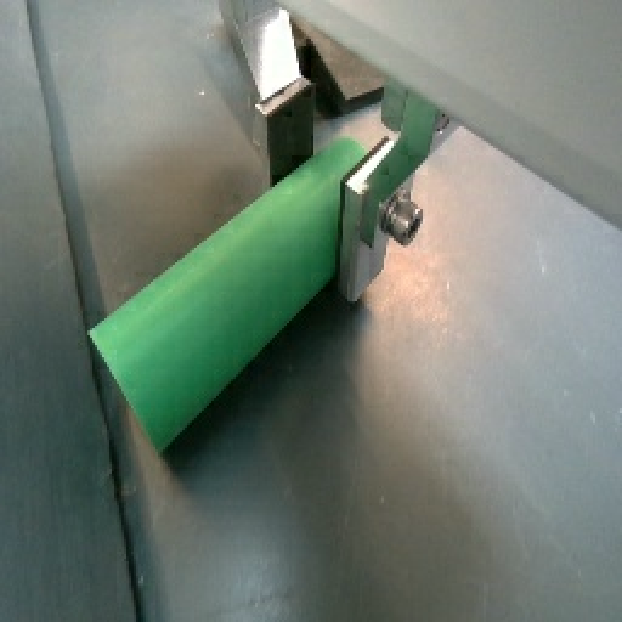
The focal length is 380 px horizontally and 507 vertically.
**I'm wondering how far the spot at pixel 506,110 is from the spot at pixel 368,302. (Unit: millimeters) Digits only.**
92

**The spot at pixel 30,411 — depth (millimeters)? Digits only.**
104

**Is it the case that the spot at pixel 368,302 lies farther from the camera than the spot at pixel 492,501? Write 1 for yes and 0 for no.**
1

